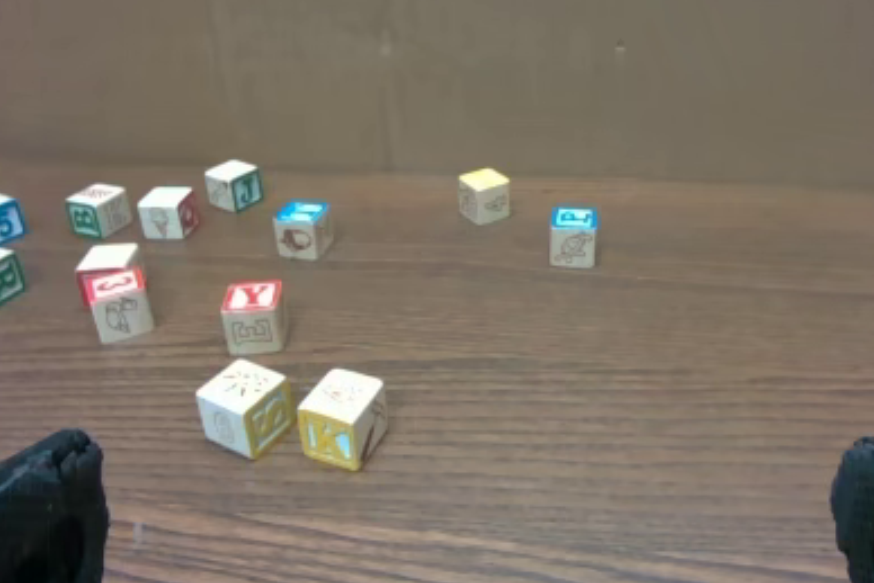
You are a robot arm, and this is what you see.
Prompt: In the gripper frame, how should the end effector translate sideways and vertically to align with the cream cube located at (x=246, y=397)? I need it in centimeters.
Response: 11 to the left, 15 down

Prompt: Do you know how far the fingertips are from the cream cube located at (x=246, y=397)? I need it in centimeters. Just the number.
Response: 27

